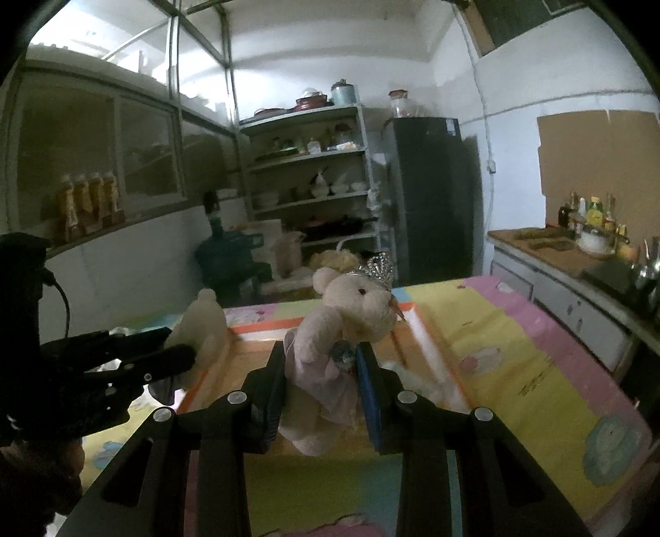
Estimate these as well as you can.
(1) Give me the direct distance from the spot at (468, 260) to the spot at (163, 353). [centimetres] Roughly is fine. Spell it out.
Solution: Two hundred twenty-eight centimetres.
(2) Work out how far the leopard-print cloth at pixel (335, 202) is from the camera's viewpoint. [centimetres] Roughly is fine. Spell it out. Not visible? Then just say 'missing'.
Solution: missing
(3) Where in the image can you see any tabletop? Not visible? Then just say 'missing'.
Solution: (516, 343)
